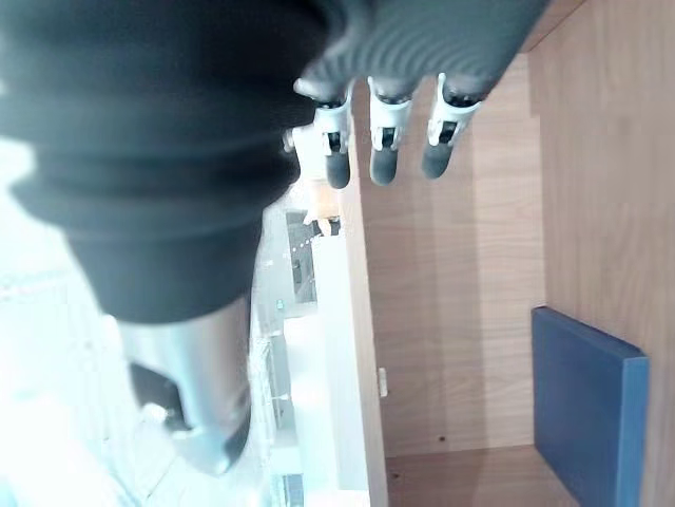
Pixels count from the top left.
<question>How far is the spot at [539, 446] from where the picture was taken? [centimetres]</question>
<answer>48.7 cm</answer>
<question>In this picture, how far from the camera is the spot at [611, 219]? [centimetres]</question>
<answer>35.0 cm</answer>
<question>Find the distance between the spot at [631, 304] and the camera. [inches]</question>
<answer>13.2 in</answer>
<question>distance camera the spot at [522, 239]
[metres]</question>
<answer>0.472 m</answer>
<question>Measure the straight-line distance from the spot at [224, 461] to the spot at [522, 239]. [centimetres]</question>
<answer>50.1 cm</answer>
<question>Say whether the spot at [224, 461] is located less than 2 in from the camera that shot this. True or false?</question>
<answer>False</answer>
